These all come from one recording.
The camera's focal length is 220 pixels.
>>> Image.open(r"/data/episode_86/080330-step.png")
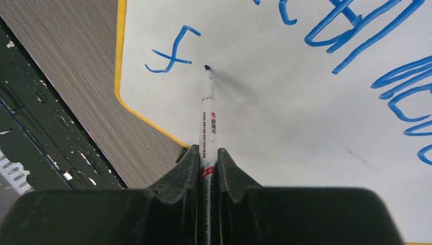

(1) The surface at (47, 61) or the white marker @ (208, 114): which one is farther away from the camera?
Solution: the surface at (47, 61)
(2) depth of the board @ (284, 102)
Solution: approx. 15.3 cm
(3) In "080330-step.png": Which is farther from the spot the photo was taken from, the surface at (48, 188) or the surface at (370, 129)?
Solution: the surface at (48, 188)
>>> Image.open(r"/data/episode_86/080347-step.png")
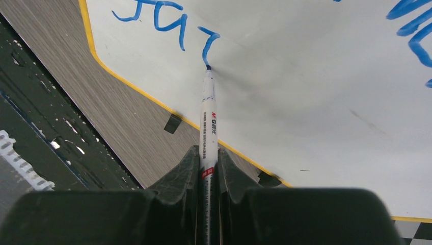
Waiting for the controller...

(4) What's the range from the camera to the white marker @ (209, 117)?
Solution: approx. 13.3 cm
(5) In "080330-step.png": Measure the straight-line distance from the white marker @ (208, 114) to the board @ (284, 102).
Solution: approx. 5.7 cm
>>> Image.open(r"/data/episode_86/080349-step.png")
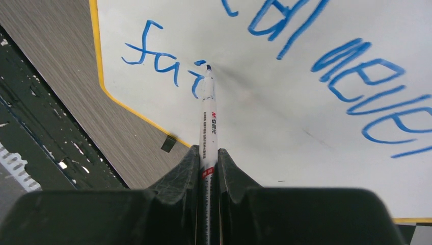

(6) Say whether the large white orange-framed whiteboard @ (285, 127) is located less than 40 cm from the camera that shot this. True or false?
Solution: true
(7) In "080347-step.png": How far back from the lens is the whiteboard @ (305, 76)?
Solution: approx. 12.4 cm
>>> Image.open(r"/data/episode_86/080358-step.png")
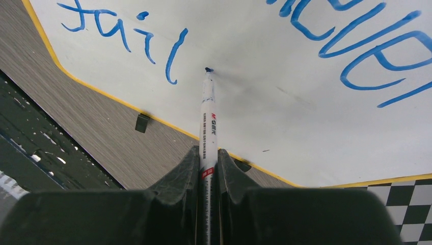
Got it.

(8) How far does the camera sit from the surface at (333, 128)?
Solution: approx. 17.0 cm
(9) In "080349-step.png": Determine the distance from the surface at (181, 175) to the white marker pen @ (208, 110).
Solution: approx. 5.3 cm
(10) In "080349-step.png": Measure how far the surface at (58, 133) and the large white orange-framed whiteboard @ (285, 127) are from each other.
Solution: approx. 31.2 cm
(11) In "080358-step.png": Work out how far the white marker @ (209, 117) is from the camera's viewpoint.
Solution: approx. 13.3 cm
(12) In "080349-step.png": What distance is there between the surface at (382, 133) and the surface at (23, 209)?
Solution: approx. 17.9 cm
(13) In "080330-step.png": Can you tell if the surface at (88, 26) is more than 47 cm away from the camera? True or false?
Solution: false
